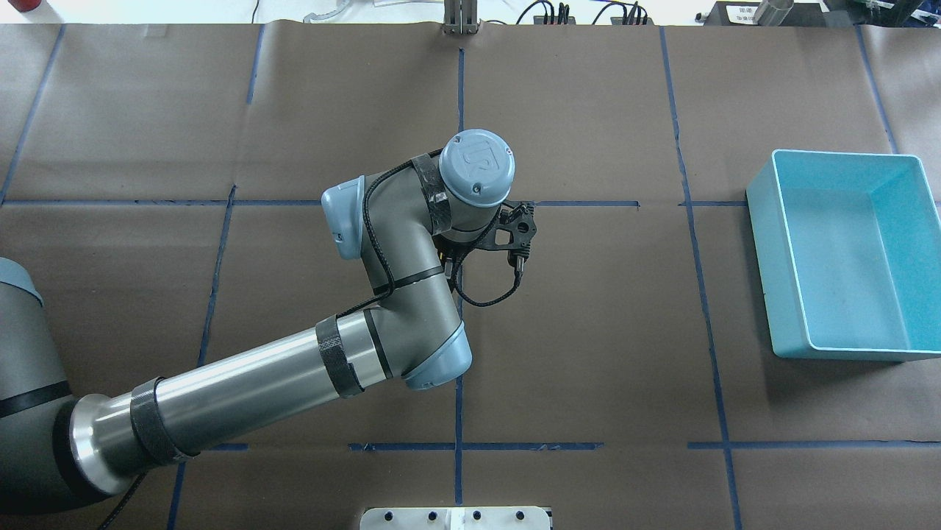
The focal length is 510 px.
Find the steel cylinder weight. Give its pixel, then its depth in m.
(769, 12), 1.076 m
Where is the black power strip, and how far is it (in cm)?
(537, 13), 118.4 cm
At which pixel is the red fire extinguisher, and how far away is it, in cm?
(20, 5), 117.9 cm
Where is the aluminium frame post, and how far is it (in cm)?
(460, 17), 99.2 cm
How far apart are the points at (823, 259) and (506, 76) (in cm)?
64.6
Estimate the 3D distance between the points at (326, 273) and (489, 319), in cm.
28.0
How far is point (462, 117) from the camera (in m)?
0.966
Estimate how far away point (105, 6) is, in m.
1.191
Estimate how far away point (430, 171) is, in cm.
51.3
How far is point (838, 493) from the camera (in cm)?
73.8
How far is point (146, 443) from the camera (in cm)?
45.2
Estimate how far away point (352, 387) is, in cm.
49.3
